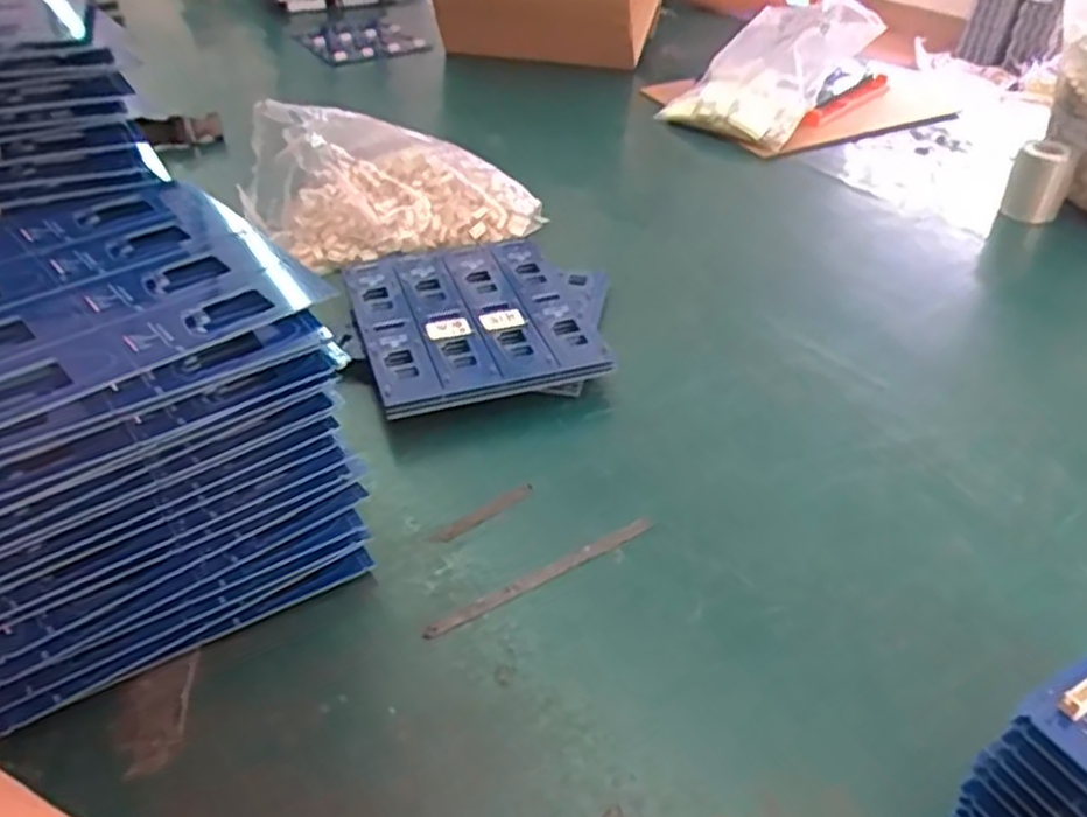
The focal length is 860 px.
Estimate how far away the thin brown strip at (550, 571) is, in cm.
48.2
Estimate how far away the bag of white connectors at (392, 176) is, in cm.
78.3
